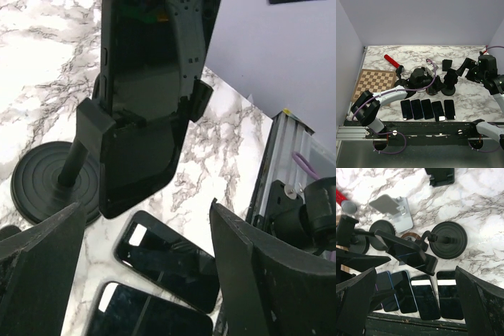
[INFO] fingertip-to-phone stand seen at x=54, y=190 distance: 20.0 cm
